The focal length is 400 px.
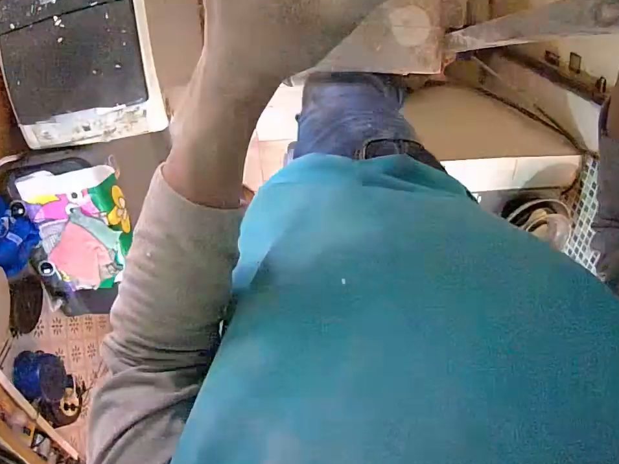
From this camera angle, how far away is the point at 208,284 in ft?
0.79

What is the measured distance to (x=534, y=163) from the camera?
127.9 cm

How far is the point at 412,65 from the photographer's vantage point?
0.61 metres

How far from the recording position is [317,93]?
61.5cm

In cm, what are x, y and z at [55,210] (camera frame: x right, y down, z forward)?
(-86.9, -6.1, 116.9)

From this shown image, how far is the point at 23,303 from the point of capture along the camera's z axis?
1.17 meters

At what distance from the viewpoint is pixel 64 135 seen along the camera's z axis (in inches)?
42.68

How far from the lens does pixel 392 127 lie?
51.7 cm

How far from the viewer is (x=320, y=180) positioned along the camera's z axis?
361 mm

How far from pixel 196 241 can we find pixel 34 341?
1.47 metres

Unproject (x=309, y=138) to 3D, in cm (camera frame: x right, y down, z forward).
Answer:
(0.0, -13.6, 56.7)

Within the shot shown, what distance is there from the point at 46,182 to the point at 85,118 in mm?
277

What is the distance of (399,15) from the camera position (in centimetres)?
54.6

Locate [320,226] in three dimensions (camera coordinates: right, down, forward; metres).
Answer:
(0.008, -0.004, 0.301)
